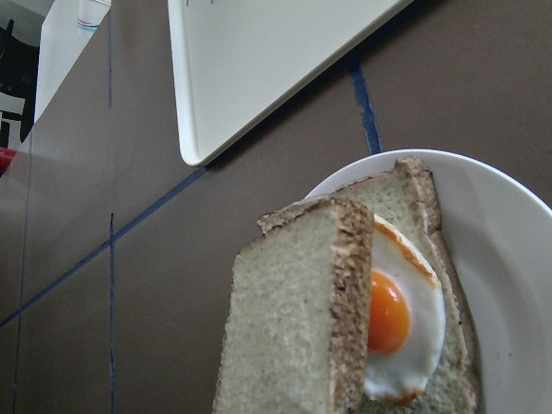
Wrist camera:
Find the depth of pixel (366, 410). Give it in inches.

Looks like 9.1 in.

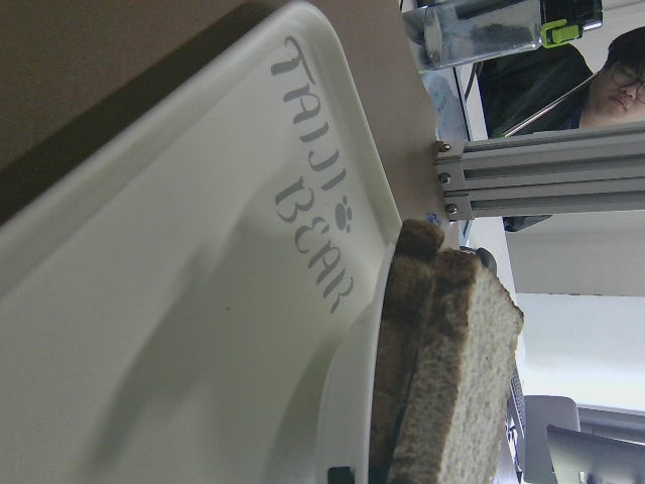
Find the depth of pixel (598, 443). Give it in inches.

Looks like 34.5 in.

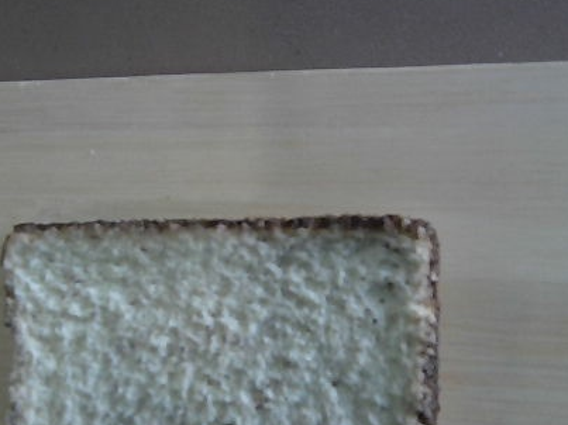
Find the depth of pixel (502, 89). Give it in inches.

Looks like 6.7 in.

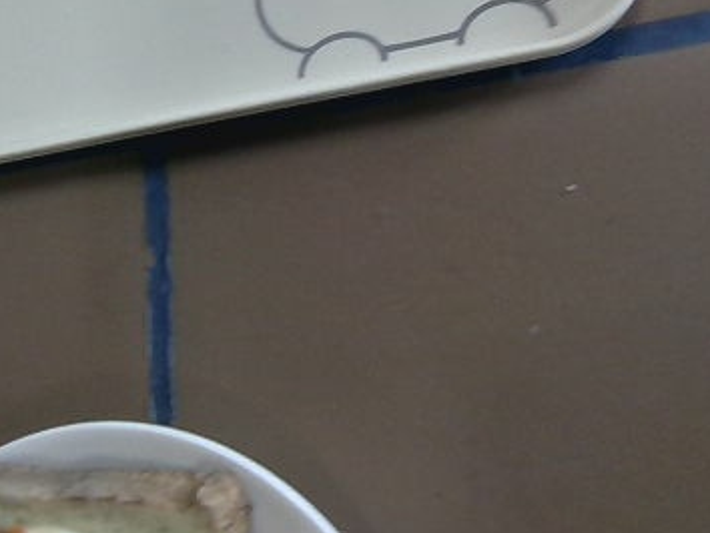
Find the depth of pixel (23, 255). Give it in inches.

Looks like 13.4 in.

